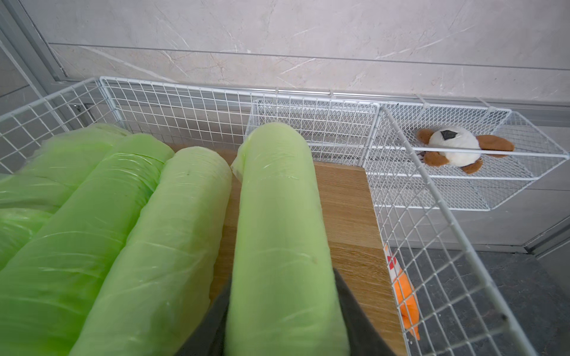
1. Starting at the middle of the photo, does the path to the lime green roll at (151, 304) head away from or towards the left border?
towards
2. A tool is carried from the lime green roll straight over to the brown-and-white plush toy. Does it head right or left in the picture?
right
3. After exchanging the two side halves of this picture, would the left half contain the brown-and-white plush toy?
yes
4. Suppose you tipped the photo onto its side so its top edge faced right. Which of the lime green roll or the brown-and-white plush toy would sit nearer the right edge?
the brown-and-white plush toy
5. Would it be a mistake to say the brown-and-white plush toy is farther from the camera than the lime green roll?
no
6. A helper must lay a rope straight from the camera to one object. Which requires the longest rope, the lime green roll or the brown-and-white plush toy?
the brown-and-white plush toy
